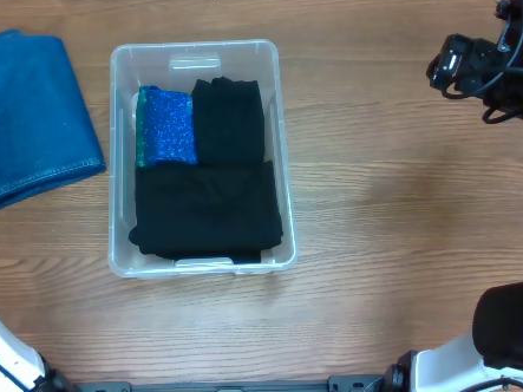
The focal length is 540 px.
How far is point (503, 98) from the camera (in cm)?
62.5
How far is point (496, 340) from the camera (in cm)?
46.4
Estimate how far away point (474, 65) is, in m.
0.64
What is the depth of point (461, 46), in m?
0.65
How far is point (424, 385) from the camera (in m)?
0.64
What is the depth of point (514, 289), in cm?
45.4
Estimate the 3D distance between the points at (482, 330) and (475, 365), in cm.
5.8
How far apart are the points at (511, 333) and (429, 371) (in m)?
0.23
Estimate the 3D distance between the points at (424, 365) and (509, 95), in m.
0.33
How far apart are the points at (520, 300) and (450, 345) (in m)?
0.19
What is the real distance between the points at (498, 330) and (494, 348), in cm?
1.7
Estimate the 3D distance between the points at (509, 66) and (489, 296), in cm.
26.3
